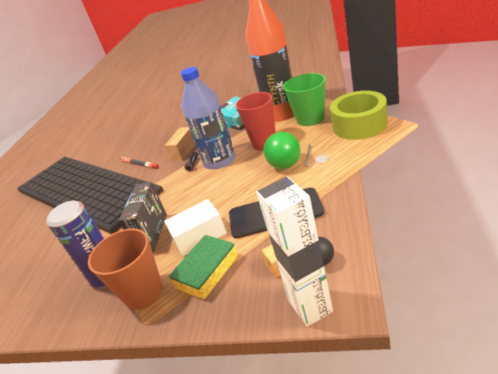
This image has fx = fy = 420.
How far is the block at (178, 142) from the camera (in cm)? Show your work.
Physical size ≈ 4.6 cm
Edge pixels: (172, 137), (189, 151)
Size in the image = sqrt((189 - 172)^2 + (151 - 137)^2) = 22 px
Distance = focal length * physical size / size in the image = 420 * 4.6 / 22 = 87.8 cm
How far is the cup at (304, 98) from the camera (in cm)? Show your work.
Physical size ≈ 10.9 cm
Edge pixels: (304, 74), (304, 125)
Size in the image = 125 - 74 = 51 px
Distance = focal length * physical size / size in the image = 420 * 10.9 / 51 = 89.8 cm
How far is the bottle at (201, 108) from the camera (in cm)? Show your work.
Physical size ≈ 19.6 cm
Edge pixels: (188, 68), (221, 167)
Size in the image = sqrt((221 - 188)^2 + (167 - 68)^2) = 104 px
Distance = focal length * physical size / size in the image = 420 * 19.6 / 104 = 79.2 cm
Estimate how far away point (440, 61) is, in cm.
297.0
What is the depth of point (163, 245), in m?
0.676
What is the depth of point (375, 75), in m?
2.541
